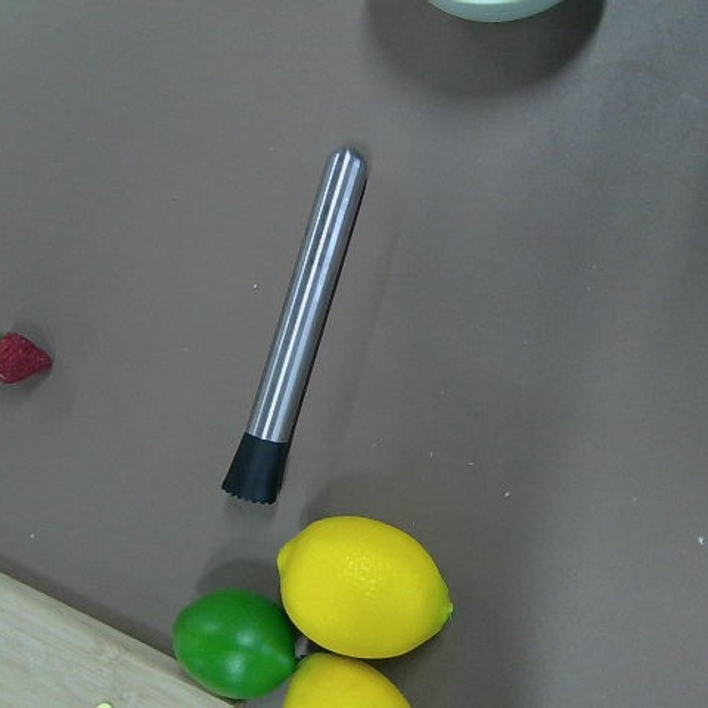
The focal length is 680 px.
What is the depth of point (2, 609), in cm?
42.5
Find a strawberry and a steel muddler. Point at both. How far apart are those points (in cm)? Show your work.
Strawberry: at (16, 359), depth: about 42.5 cm
Steel muddler: at (303, 323), depth: about 38.5 cm
Difference in the image plane: about 18.2 cm
Depth difference = 42.5 - 38.5 = 4.0 cm
Straight-line distance = sqrt(difference in the image plane^2 + depth difference^2) = sqrt(18.2^2 + 4.0^2) = 18.6 cm
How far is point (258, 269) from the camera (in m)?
0.41
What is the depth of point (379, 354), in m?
0.39
